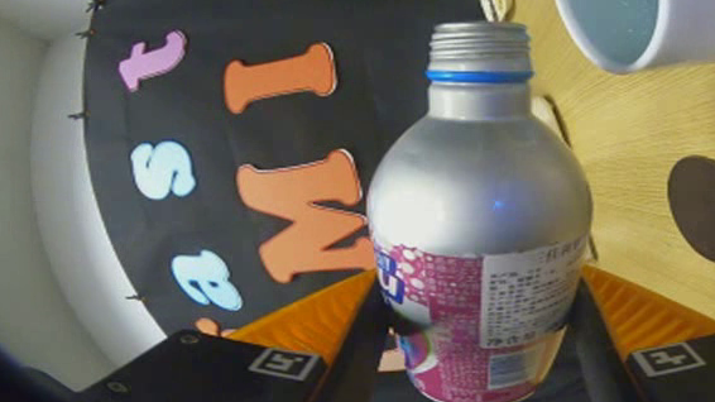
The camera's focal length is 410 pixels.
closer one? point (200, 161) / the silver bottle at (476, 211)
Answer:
Pretty sure it's the silver bottle at (476, 211).
